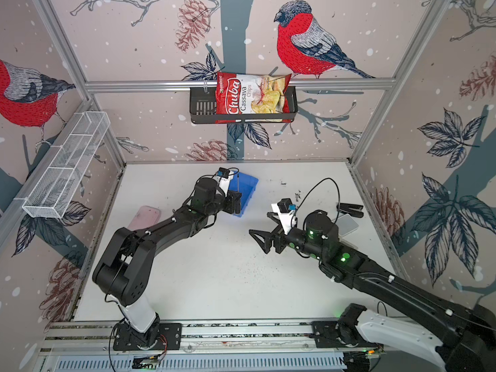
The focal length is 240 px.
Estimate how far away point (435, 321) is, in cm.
43.3
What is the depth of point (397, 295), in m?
0.481
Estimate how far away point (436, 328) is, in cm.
43.5
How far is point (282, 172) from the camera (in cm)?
121.0
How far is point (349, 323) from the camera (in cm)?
64.1
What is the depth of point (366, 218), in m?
1.025
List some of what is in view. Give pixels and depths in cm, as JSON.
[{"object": "black stapler", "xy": [352, 210], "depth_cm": 101.9}]
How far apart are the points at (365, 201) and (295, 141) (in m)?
0.421
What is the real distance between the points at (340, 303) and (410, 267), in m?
0.330
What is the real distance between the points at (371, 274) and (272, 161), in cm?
82.2
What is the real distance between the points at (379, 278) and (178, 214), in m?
0.485
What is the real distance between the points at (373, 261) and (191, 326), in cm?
57.5
